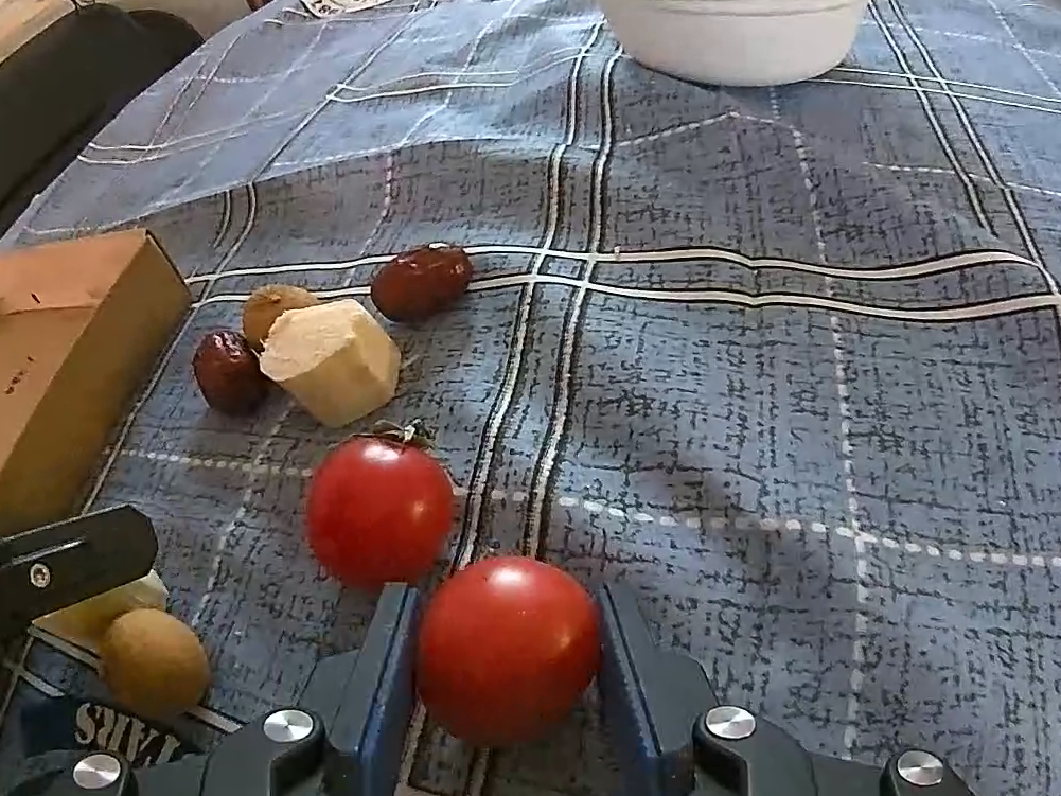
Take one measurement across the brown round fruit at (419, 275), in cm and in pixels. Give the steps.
Actual size ≈ 2.0 cm
Endpoints: (407, 252), (437, 311)
Size in pixels = √((437 − 407)² + (311 − 252)²) = 66 px
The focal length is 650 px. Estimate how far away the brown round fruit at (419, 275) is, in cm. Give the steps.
Distance from the camera = focal length × actual size ÷ size in pixels = 650 × 2.0 ÷ 66 = 19.7 cm
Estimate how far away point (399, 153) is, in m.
0.237
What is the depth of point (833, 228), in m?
0.172
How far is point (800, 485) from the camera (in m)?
0.133
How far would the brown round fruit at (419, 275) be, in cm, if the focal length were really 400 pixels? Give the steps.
Distance from the camera = focal length × actual size ÷ size in pixels = 400 × 2.0 ÷ 66 = 12.1 cm
